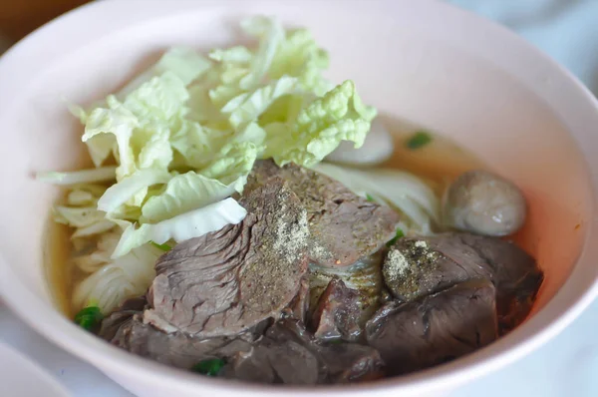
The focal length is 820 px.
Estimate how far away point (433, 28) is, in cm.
26.4
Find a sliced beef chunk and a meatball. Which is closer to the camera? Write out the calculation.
Sliced beef chunk: at (234, 270), depth ≈ 21.7 cm
Meatball: at (483, 204), depth ≈ 25.2 cm
Depths: 21.7 < 25.2
Closer to the camera: sliced beef chunk
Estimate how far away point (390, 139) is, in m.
0.28
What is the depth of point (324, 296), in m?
0.21
